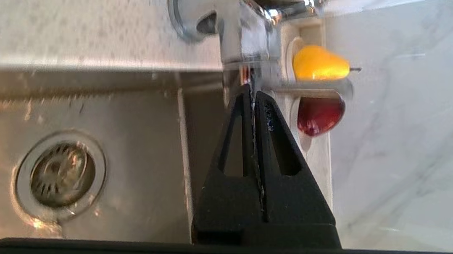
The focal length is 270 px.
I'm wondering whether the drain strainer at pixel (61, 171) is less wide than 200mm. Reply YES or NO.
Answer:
YES
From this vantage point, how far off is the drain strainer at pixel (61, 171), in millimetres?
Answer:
approx. 355mm
